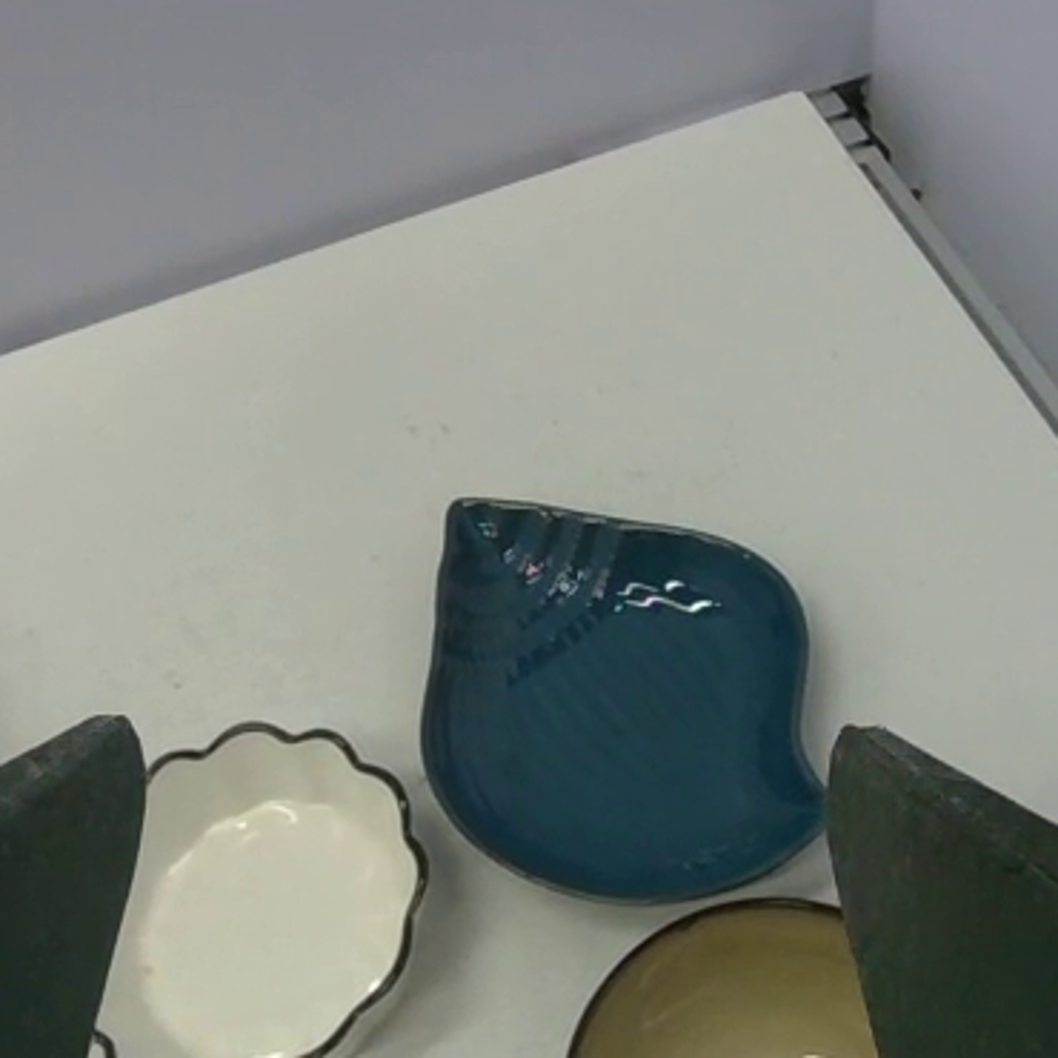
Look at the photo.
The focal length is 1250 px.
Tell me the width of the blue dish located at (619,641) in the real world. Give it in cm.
About 14.6 cm.
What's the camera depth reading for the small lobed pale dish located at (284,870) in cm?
Close to 49.5 cm.
